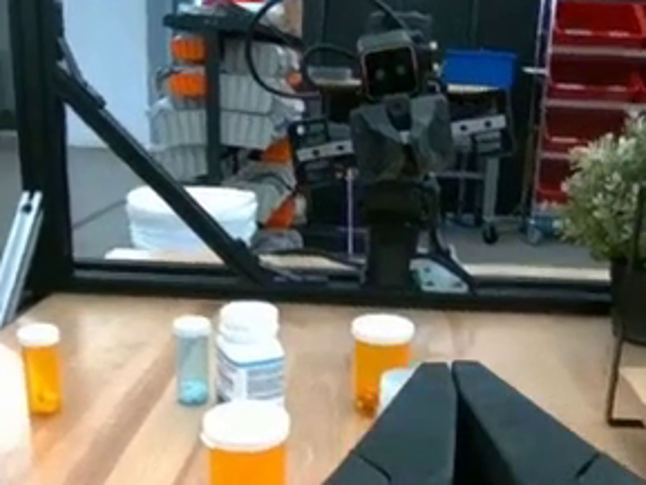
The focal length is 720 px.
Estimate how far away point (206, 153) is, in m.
2.85
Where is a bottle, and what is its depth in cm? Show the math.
Position in the image: (247, 347)
Endpoints: (217, 354), (282, 354)
Size in pixels = 282 - 217 = 65 px
True size ≈ 4.4 cm
Depth = focal length * true size / size in pixels = 720 * 4.4 / 65 = 48.7 cm
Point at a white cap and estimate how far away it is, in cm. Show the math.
Position in the image: (247, 425)
Endpoints: (202, 426), (289, 426)
Size in pixels = 289 - 202 = 87 px
True size ≈ 4.5 cm
Depth = focal length * true size / size in pixels = 720 * 4.5 / 87 = 37.2 cm
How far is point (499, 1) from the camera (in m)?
4.25
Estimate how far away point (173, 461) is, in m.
0.46
